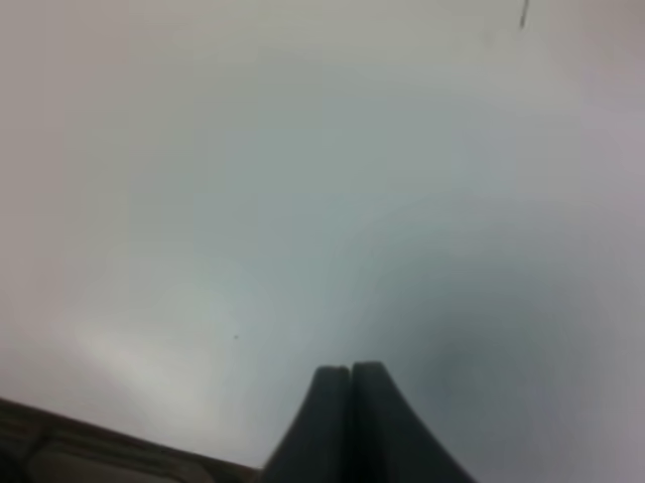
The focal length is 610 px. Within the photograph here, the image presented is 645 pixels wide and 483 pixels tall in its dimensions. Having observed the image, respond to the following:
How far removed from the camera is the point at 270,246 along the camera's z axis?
0.924ft

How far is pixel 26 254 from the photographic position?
0.913 feet

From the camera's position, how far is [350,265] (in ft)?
0.924

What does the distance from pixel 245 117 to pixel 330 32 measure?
60 mm

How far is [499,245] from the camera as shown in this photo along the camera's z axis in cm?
28.6

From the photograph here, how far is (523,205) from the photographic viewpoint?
28.9 cm

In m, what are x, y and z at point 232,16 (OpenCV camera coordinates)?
(-0.043, -0.112, 0.299)

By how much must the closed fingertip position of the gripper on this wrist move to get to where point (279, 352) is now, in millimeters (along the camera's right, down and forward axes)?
(-23, 18, 155)

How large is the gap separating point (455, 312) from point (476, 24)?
143mm

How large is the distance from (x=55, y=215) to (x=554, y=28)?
0.256 metres

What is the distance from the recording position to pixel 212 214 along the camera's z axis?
28.3 centimetres

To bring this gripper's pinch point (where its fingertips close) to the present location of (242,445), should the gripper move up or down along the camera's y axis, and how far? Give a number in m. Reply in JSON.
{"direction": "down", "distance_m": 0.057}

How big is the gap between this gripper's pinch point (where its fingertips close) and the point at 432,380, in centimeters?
16.5

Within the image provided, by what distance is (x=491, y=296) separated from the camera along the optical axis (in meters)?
0.282

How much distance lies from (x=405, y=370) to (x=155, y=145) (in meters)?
0.157

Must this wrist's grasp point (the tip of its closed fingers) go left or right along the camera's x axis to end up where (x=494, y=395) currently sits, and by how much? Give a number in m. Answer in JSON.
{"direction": "right", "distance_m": 0.074}

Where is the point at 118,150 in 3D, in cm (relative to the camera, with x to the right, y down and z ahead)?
(-9.5, -4.5, 28.7)

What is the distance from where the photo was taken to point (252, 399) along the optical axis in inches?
10.67

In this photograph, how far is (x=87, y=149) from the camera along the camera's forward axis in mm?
286

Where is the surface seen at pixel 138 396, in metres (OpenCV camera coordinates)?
(-0.080, 0.067, 0.270)

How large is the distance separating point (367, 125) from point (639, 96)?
0.440 ft

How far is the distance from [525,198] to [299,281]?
0.114 m
